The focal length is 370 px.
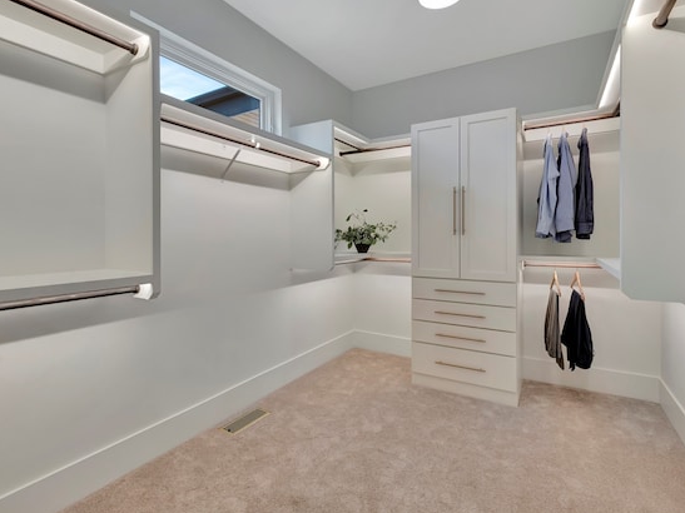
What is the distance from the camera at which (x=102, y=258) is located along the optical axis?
167cm

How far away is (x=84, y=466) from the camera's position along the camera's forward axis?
5.50 ft

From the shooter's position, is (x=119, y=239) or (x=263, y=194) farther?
(x=263, y=194)

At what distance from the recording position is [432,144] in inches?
109

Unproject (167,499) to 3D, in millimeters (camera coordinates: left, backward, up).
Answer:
(797, -1681, -1105)

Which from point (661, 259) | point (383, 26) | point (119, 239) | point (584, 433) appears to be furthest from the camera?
point (383, 26)

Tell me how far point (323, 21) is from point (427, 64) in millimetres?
1106

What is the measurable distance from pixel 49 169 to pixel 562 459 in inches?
111

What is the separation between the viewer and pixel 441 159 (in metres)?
2.74

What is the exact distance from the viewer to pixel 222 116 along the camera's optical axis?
75.5 inches

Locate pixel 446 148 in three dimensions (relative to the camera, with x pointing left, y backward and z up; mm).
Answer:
(-754, -2718, 790)

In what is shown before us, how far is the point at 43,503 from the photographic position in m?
1.54

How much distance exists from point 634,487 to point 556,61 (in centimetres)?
296

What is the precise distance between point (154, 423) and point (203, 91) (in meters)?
2.03

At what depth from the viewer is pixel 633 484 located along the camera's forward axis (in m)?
1.80

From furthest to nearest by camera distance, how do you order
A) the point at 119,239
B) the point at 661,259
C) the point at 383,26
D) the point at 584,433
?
the point at 383,26 → the point at 584,433 → the point at 119,239 → the point at 661,259

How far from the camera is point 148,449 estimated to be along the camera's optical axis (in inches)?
76.6

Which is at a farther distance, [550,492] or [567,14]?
[567,14]

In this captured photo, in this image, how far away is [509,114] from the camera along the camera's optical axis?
250cm

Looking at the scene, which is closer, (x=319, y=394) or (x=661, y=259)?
(x=661, y=259)

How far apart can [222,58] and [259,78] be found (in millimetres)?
346

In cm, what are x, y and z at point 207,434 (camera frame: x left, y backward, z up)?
(81, -221, -106)

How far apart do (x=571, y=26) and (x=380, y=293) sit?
8.71ft
